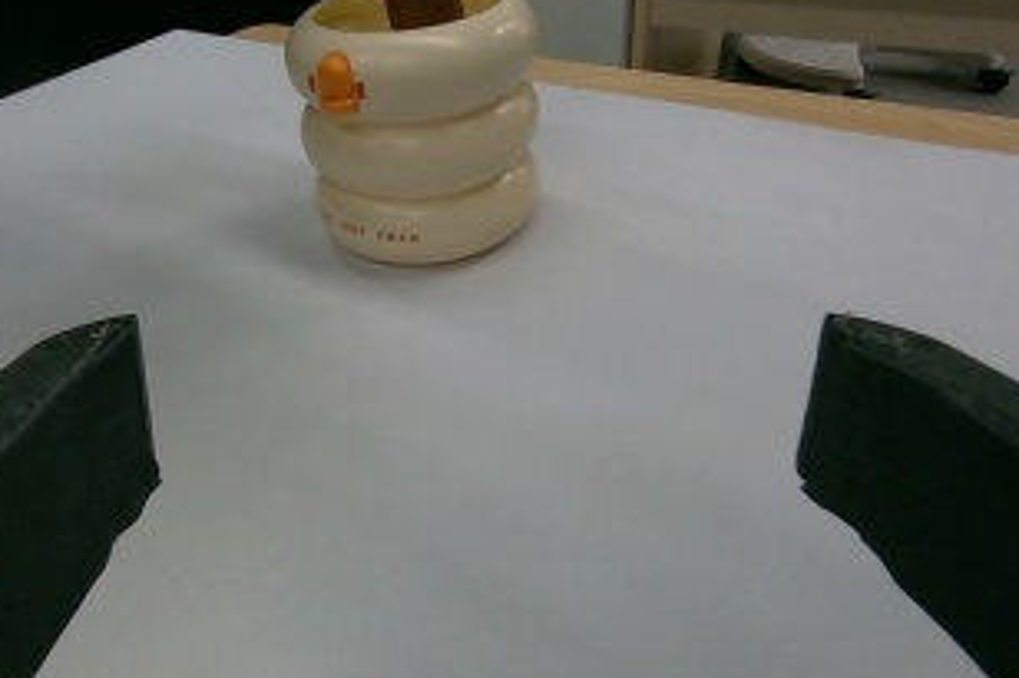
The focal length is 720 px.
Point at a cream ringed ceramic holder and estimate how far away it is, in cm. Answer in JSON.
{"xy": [421, 117], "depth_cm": 27.0}
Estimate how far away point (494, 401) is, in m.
0.245
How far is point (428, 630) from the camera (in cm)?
18.2
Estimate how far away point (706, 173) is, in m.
0.356
